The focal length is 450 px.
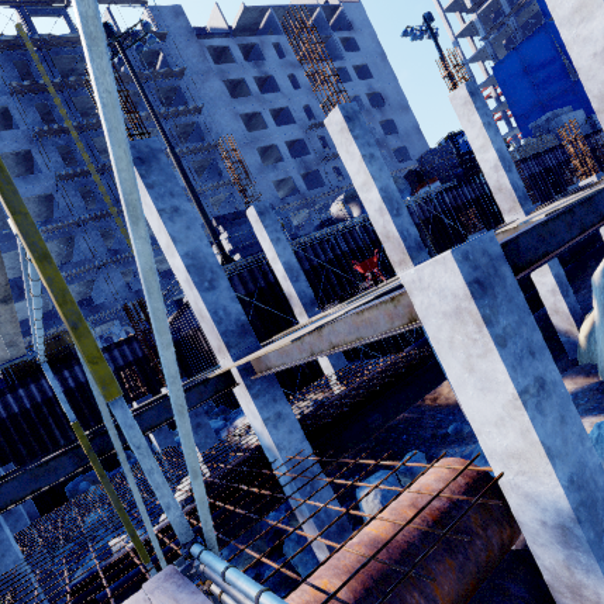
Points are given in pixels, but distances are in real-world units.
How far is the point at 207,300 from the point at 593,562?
625cm

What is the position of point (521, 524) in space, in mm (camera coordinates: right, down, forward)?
(1997, 2029, 3909)

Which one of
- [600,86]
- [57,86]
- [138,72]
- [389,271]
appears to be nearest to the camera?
[600,86]

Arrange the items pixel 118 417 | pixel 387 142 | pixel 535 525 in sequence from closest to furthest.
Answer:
1. pixel 118 417
2. pixel 535 525
3. pixel 387 142

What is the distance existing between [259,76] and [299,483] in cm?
5481

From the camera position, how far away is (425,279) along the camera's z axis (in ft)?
12.5

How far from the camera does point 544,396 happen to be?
363 centimetres

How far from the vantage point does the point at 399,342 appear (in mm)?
22038

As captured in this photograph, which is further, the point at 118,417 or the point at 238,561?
the point at 238,561

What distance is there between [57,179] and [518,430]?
43.4 meters

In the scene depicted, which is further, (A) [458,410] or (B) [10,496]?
(A) [458,410]

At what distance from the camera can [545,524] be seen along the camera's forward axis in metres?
3.70

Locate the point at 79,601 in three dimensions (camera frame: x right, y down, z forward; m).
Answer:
(-4.17, 5.64, 8.07)

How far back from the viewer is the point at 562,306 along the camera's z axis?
43.2 ft

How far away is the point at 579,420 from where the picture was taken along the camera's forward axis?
378 cm

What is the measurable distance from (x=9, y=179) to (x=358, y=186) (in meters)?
9.28

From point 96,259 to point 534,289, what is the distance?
34.8 meters

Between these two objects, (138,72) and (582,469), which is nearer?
(582,469)

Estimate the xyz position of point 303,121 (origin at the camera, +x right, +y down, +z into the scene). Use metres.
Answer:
(0.22, -21.06, 55.29)

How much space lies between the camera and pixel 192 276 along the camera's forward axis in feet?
25.5

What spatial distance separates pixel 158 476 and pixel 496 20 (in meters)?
81.6

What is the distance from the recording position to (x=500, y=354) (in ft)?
11.5

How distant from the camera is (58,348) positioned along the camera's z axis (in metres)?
23.1
